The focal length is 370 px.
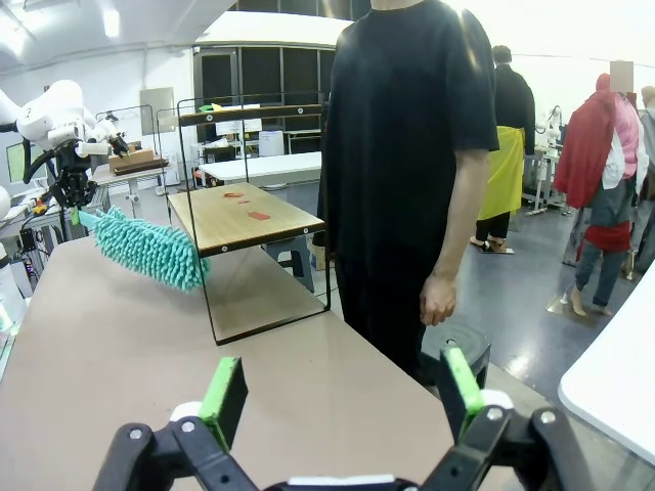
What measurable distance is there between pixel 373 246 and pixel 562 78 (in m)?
5.42

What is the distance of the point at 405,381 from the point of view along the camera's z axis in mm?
468

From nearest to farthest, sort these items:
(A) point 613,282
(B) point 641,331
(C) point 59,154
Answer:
(B) point 641,331 < (C) point 59,154 < (A) point 613,282

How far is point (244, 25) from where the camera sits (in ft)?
17.80

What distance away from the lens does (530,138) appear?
2539 millimetres

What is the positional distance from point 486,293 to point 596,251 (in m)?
0.81

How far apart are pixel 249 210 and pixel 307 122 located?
6632 mm

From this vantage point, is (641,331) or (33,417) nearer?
(33,417)

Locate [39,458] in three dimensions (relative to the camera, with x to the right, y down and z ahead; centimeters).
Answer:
(-35.9, 25.3, 30.3)

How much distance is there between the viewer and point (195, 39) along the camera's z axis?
16.620ft

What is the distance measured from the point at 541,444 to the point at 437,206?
62.3cm

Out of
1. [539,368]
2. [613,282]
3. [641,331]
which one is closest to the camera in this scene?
[641,331]

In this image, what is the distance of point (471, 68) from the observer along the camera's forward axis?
0.52 metres

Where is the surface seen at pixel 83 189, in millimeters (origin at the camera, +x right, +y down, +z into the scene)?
(-563, -154, 712)

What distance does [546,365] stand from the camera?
62.88 inches

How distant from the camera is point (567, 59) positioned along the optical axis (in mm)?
3966

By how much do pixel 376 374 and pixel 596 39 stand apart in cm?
574.9

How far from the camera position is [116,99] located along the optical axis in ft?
16.58

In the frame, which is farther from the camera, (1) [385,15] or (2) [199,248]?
(1) [385,15]

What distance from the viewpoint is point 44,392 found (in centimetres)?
41.3

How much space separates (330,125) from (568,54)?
5.37m

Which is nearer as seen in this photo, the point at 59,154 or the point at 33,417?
the point at 33,417

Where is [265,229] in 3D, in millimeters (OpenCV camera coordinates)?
(-93, -41, 555)
